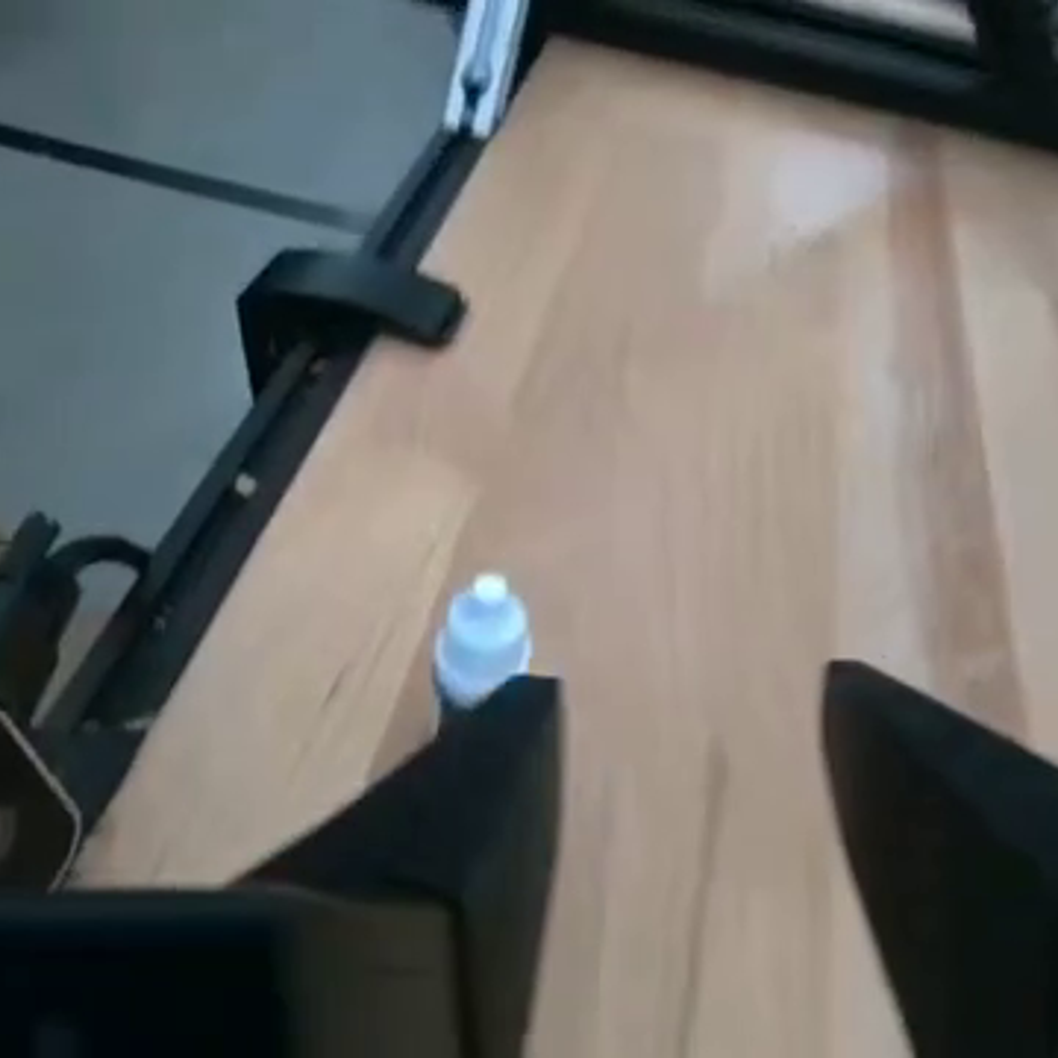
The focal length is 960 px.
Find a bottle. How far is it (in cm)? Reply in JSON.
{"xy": [486, 648], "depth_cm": 16.5}
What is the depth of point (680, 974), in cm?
17.3
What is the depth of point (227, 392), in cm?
145.3
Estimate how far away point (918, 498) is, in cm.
26.9
